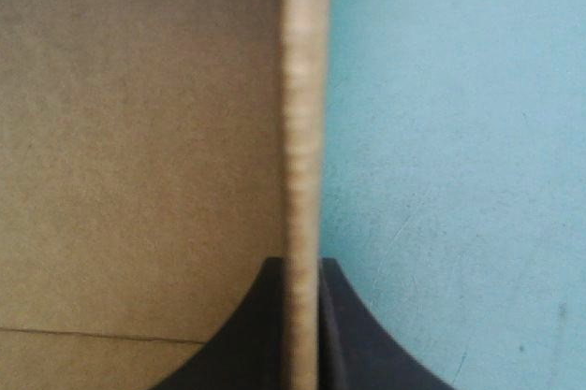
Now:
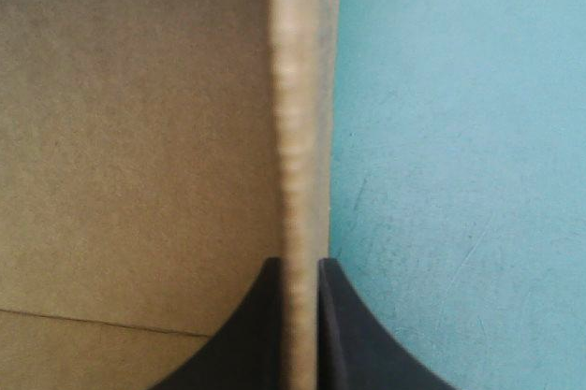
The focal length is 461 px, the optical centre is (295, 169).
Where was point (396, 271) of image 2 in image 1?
[341, 237]
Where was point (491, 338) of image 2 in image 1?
[423, 295]
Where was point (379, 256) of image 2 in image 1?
[326, 224]
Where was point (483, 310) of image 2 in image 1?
[417, 271]
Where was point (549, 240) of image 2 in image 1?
[479, 209]
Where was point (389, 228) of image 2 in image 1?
[337, 199]
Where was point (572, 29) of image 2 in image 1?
[510, 21]
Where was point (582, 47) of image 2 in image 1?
[519, 37]
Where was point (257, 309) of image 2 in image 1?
on the gripper
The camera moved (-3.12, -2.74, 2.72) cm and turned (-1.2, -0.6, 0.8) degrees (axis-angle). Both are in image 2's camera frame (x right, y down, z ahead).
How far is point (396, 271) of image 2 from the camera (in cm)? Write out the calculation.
Same point in image 1: (341, 237)
Lens distortion: small
With the camera's turn undone = (341, 237) rotated by (1.2, 0.6, -0.8) degrees = (347, 227)
Parallax in x = 347 - 396 = -49 px
Pixels from centre = 347 - 295 = 52 px
Depth = (focal length × move right - pixels from centre × move ahead) / parallax = (461 × (-3.12) - 52 × 2.72) / (-49) = (-1438.32 - 141.44) / (-49) = -1579.76 / (-49) = 32.2 cm
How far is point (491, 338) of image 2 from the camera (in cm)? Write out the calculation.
Same point in image 1: (423, 295)
Lens distortion: small
With the camera's turn undone = (423, 295) rotated by (1.2, 0.6, -0.8) degrees = (429, 283)
Parallax in x = 429 - 491 = -62 px
Pixels from centre = 429 - 295 = 134 px
Depth = (focal length × move right - pixels from centre × move ahead) / parallax = (461 × (-3.12) - 134 × 2.72) / (-62) = (-1438.32 - 364.48) / (-62) = -1802.8 / (-62) = 29.1 cm
